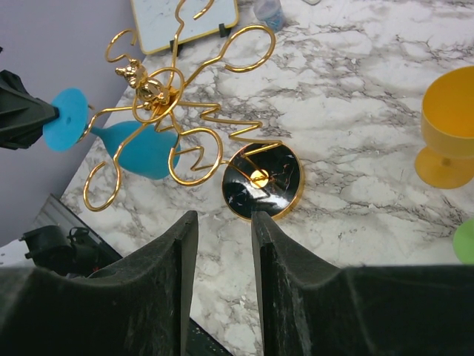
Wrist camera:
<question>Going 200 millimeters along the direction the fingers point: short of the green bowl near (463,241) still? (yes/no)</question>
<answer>no</answer>
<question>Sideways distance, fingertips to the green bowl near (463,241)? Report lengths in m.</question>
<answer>right: 0.304</answer>
